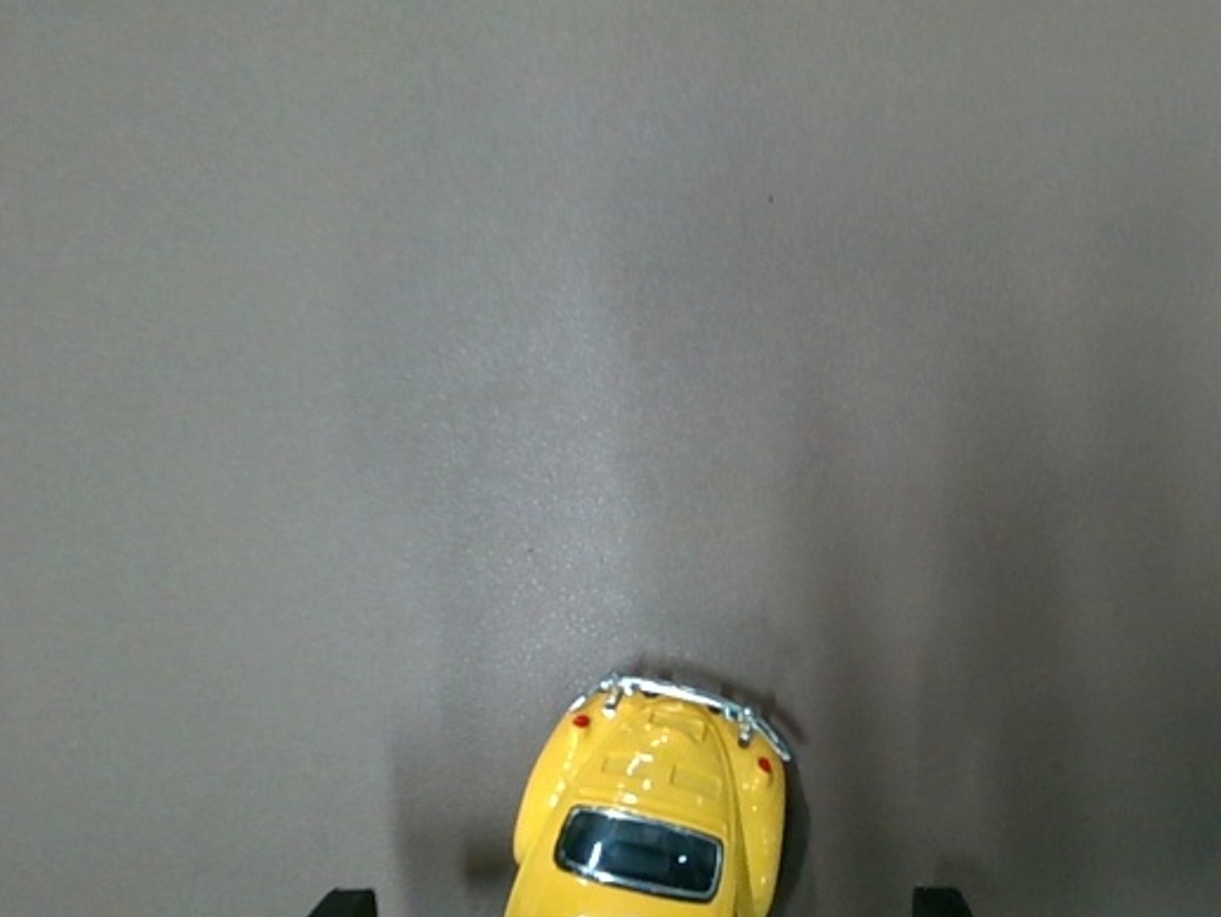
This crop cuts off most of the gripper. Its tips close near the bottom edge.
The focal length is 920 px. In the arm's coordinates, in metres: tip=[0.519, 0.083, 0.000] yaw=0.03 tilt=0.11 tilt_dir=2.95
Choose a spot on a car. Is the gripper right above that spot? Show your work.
Car: pixel (651, 800)
Going straight down, the gripper lands at: (647, 907)
Gap right in the image ≈ 0.005 m
Gap up in the image ≈ 0.026 m
Image right, in the arm's axes = (cos(yaw), sin(yaw)) = (cos(0.03), sin(0.03)) = (1.000, 0.030)
Image up, in the arm's axes = (-sin(yaw), cos(yaw)) = (-0.030, 1.000)
Move = gap right × image right + gap up × image up = 0.005 × (1.000, 0.030) + 0.026 × (-0.030, 1.000) = (0.004, 0.026) m
Goal = tip + move = (0.519, 0.083) + (0.004, 0.026) = (0.523, 0.109) m
Distance to move = √(0.004² + 0.026²) = 0.026 m
Lined up (within 0.02 m)? 0.026 ≥ 0.02, so no
